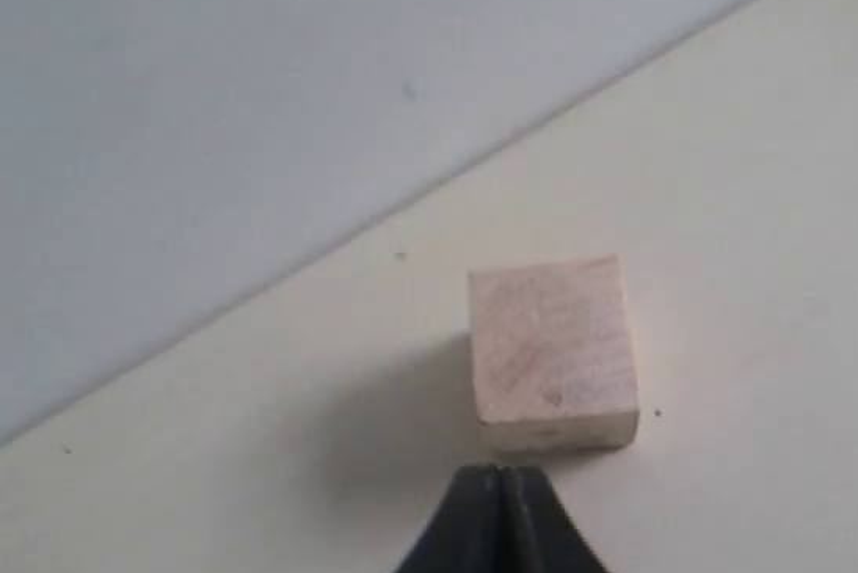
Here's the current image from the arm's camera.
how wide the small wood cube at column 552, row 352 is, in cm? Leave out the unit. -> 3.9
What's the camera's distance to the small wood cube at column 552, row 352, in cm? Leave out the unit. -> 18.8
